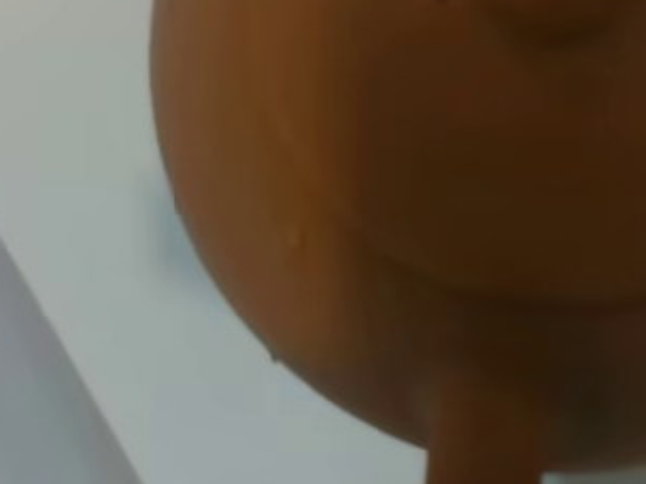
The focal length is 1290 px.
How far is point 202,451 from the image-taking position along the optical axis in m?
0.341

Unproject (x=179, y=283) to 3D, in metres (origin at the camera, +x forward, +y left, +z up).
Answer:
(0.319, 0.035, -0.010)

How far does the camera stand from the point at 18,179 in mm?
336

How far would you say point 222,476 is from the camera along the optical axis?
0.341 meters

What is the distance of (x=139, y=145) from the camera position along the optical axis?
305 millimetres

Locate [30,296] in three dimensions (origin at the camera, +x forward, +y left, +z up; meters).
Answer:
(0.352, 0.077, -0.014)

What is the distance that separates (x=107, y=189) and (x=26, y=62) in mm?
35

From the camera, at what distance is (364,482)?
0.308 meters

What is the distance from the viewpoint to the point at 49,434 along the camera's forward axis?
367 mm

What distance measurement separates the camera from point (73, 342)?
0.351 metres

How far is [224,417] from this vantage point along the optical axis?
13.00 inches

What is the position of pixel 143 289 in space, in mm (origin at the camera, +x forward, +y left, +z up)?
(328, 44, -12)

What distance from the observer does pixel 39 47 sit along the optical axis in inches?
12.23
